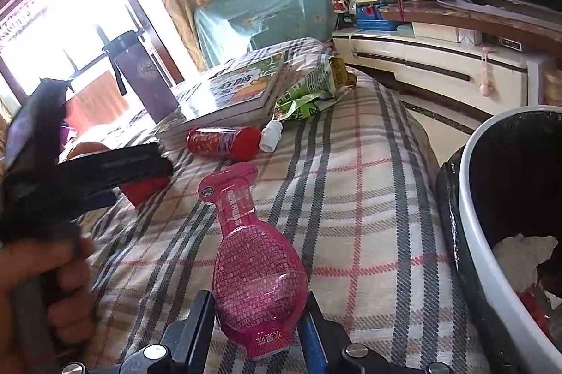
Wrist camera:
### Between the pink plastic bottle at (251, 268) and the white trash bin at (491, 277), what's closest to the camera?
The white trash bin

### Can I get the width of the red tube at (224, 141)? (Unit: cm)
3.0 cm

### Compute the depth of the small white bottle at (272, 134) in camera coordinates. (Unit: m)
0.242 m

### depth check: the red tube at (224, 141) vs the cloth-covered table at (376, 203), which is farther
The red tube

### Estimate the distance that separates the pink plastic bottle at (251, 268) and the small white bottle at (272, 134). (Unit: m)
0.160 m

